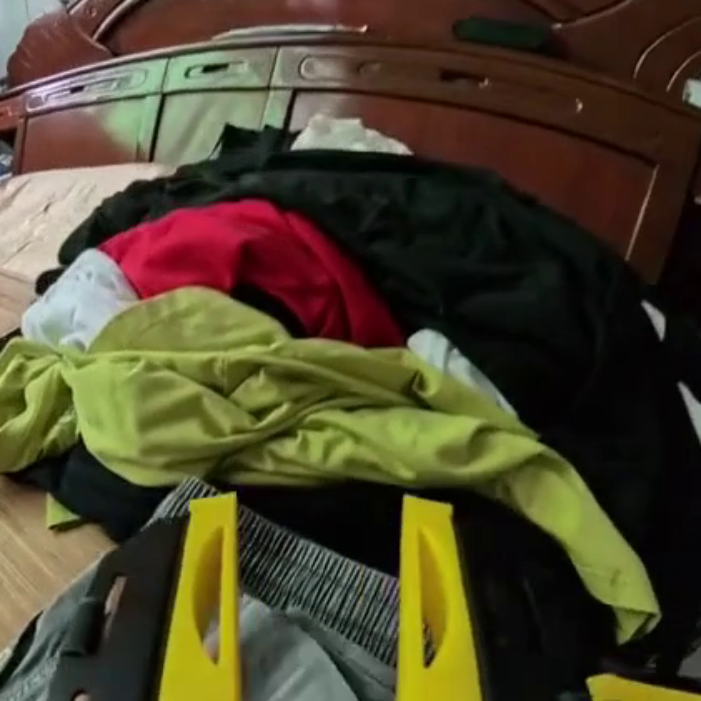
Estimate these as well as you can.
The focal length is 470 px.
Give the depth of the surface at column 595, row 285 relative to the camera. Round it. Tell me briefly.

From the viewpoint of this photo, the surface at column 595, row 285 is 39 cm away.

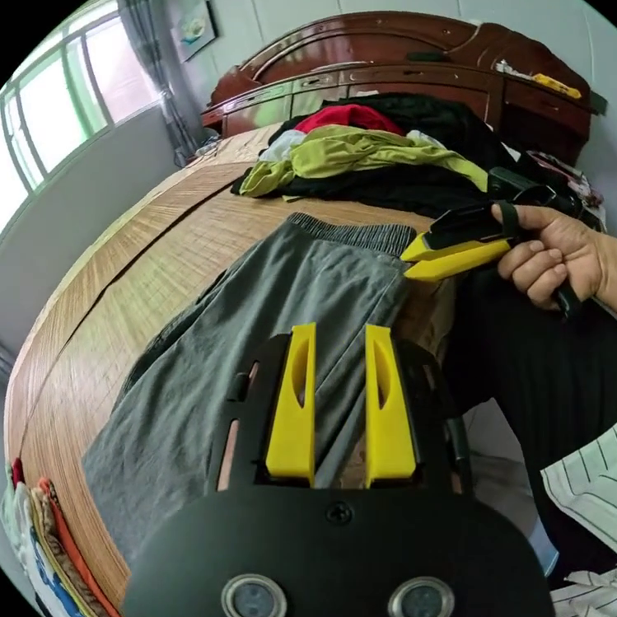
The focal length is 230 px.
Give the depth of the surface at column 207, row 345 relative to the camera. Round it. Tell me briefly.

From the viewpoint of this photo, the surface at column 207, row 345 is 33 cm away.

